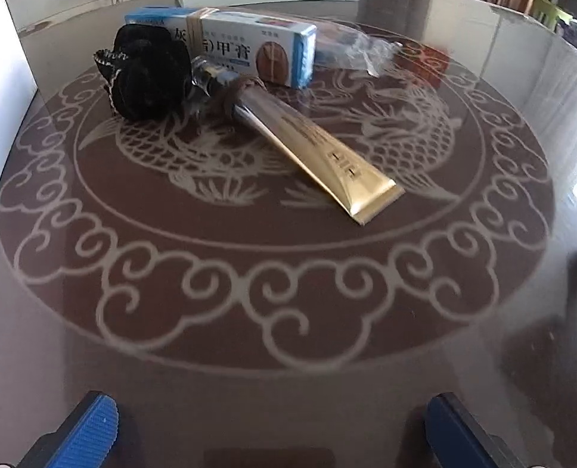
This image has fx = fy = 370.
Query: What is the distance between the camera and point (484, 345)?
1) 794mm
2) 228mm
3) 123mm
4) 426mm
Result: 3
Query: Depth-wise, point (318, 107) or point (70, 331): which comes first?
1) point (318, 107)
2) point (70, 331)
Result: 2
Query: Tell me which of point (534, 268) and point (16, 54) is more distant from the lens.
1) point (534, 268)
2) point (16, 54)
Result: 2
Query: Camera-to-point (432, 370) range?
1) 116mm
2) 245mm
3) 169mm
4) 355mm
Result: 1
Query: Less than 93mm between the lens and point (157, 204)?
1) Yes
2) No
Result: 2
